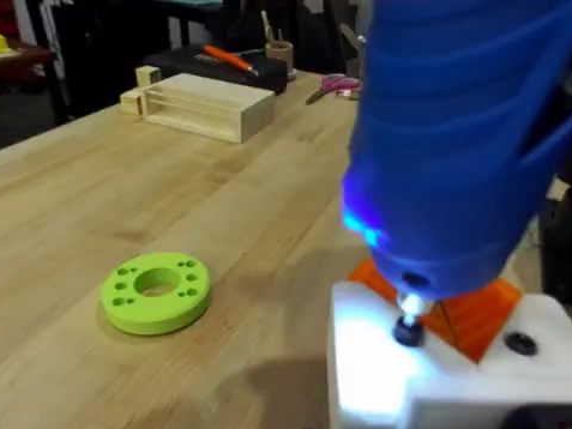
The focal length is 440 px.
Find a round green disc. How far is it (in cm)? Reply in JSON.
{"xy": [156, 286], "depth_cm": 39.1}
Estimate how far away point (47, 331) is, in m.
0.348
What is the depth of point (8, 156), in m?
0.587
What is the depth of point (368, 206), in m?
0.117
